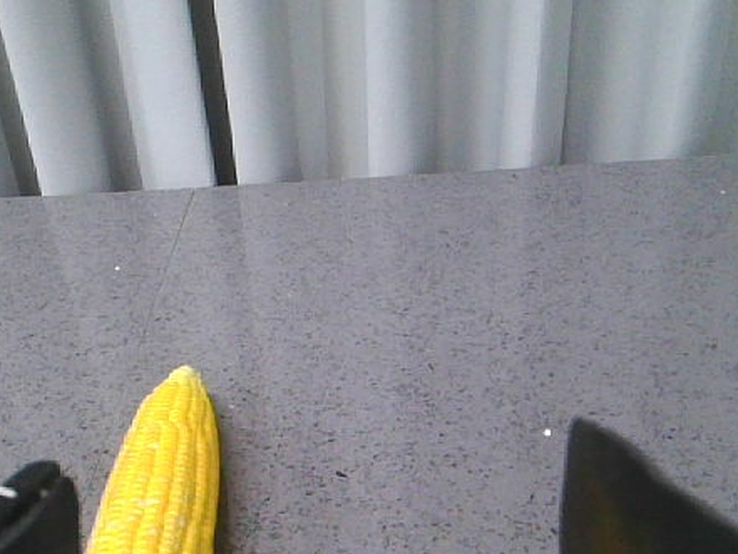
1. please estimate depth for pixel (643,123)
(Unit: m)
About 0.717 m.
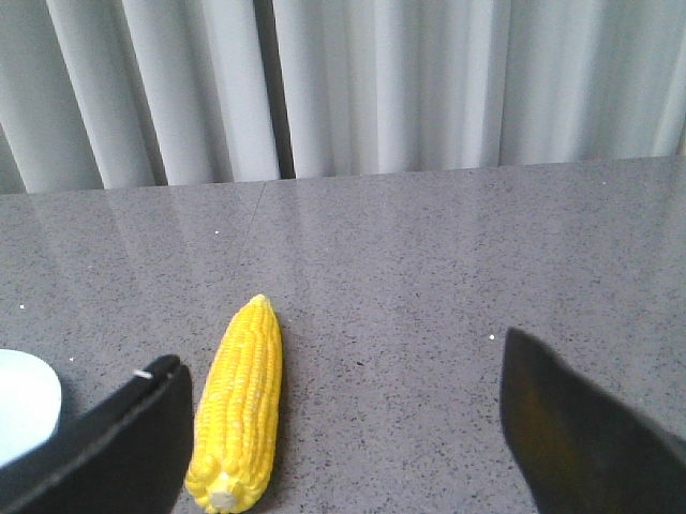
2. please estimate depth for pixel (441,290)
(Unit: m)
About 0.470 m.
